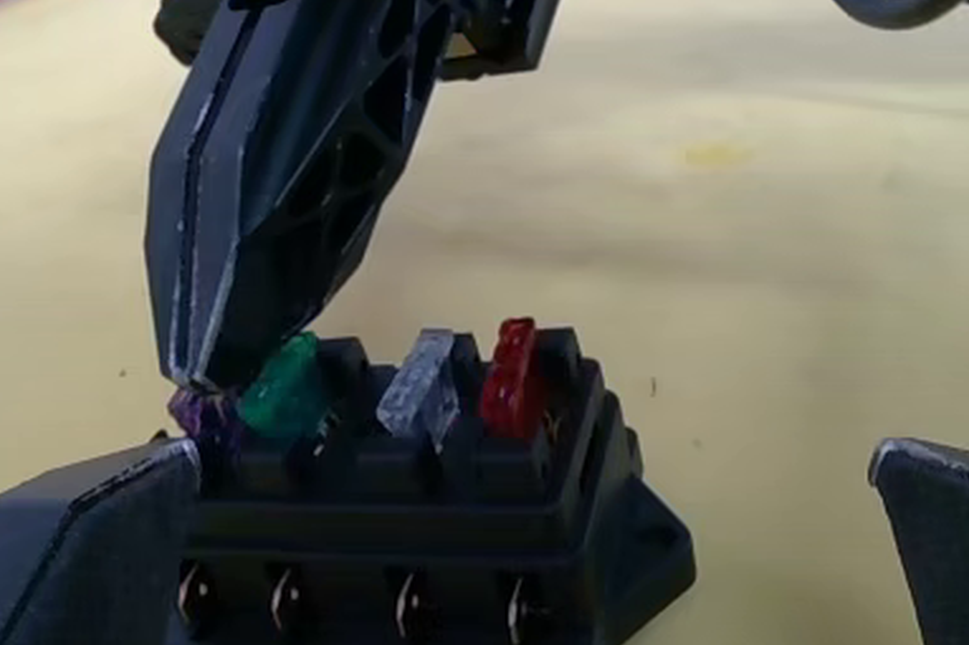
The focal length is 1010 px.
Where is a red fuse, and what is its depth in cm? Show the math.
Pixel: (512, 390)
Edges: (512, 319), (512, 436)
Size in pixels = 436 - 319 = 117 px
True size: about 1.6 cm
Depth = focal length * true size / size in pixels = 1010 * 1.6 / 117 = 13.8 cm
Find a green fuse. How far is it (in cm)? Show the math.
Pixel: (287, 403)
Edges: (261, 436), (317, 365)
Size in pixels = sqrt((317 - 261)^2 + (436 - 365)^2) = 90 px
True size: about 1.3 cm
Depth = focal length * true size / size in pixels = 1010 * 1.3 / 90 = 14.6 cm
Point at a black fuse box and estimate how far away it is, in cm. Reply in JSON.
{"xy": [368, 567], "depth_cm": 13.4}
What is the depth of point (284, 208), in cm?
13.4
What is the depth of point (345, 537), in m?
0.134
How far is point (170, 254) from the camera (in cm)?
13.7
